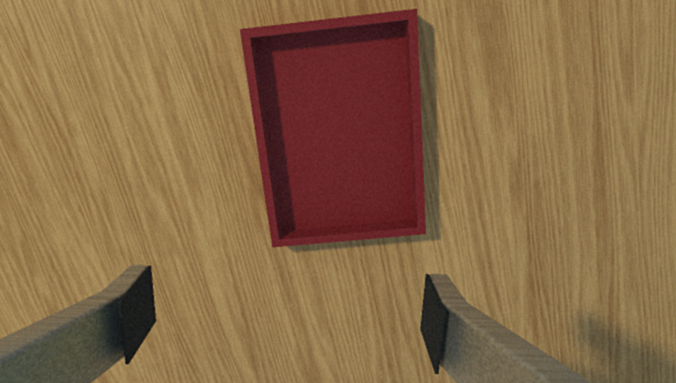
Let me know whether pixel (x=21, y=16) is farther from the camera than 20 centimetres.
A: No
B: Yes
B
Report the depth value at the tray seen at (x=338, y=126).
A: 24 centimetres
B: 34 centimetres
B
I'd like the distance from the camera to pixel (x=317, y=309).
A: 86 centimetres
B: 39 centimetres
B
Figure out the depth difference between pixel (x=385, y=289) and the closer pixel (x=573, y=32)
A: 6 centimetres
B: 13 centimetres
A
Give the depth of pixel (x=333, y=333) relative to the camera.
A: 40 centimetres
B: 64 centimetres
A
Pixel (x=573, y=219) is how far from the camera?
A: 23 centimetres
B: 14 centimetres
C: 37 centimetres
C
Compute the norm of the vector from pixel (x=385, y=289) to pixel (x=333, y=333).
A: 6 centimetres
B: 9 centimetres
A
